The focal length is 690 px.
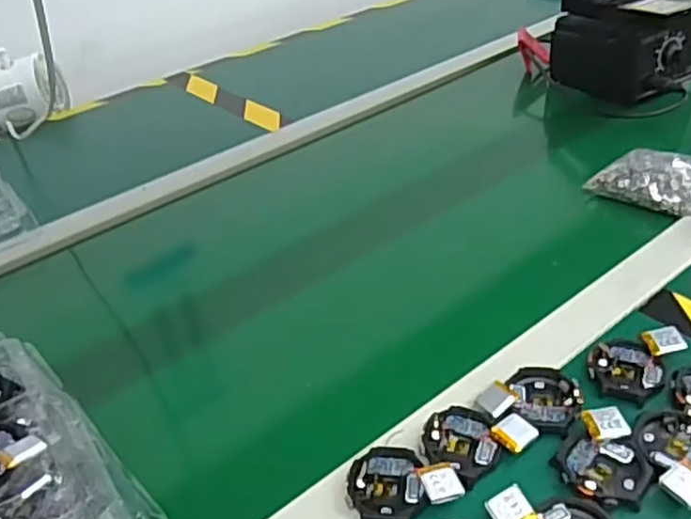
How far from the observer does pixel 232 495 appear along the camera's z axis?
2.784 ft

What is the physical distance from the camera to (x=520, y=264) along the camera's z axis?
3.439 ft

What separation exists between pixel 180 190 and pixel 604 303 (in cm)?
49.1

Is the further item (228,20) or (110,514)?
(228,20)

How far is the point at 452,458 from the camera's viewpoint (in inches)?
16.77

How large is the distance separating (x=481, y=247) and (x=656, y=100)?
12.57 inches

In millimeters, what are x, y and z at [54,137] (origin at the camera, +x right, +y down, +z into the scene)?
(-422, -177, 1005)

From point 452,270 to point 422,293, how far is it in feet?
0.191

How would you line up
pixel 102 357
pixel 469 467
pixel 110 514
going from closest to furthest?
pixel 110 514 < pixel 469 467 < pixel 102 357

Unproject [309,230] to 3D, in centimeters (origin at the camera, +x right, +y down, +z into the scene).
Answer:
(-4.7, -3.8, 91.4)

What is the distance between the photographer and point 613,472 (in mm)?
410

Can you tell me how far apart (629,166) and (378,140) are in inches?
14.65

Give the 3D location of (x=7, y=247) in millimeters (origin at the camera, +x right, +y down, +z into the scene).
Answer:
(-332, -11, 678)

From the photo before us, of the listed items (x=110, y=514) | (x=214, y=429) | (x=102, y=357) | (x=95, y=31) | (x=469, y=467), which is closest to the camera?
(x=110, y=514)

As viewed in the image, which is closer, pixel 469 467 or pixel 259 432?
pixel 469 467

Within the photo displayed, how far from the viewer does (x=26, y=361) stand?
1.532 feet

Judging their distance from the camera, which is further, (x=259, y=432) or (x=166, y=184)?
(x=259, y=432)

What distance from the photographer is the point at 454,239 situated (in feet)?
3.350

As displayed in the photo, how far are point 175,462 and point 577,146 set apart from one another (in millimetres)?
697

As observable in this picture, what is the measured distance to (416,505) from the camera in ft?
1.305

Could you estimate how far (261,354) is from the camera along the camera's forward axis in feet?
2.893

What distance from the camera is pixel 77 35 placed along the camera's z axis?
2.012 meters

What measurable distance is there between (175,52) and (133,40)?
14.3cm
